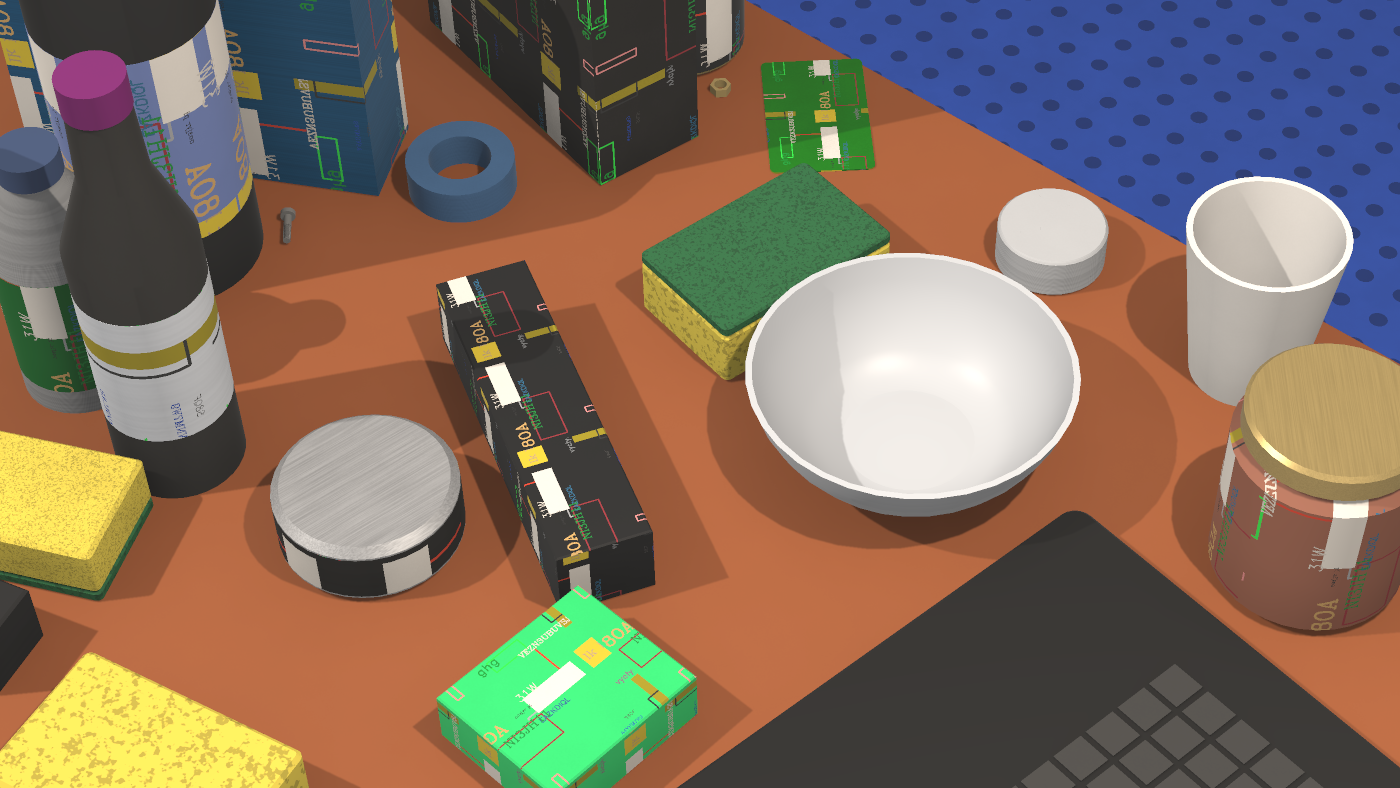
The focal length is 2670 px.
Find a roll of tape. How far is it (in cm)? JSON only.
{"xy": [466, 192], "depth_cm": 133.8}
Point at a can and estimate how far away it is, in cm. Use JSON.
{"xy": [368, 505], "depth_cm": 118.1}
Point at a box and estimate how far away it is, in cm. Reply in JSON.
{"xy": [545, 435], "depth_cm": 120.1}
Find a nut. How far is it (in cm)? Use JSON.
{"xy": [722, 90], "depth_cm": 140.7}
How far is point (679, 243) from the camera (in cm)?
128.4
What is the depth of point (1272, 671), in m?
1.140
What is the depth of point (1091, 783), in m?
1.102
